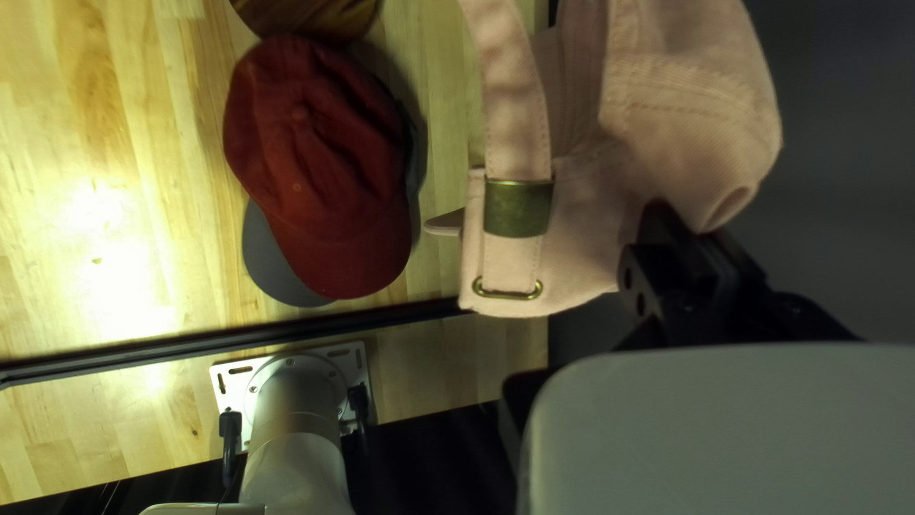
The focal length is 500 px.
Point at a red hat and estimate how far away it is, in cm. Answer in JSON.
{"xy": [312, 129], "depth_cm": 44.6}
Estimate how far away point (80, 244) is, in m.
0.543
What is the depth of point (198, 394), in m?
0.624
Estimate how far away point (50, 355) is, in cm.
56.5
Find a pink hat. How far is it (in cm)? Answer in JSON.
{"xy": [630, 109], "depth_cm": 13.6}
